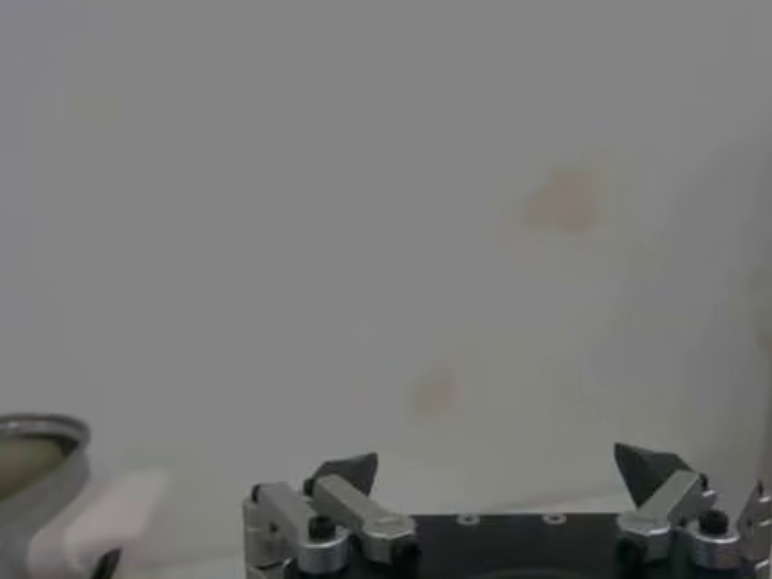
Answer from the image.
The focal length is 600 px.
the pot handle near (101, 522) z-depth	0.291 m.
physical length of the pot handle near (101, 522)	0.088 m.
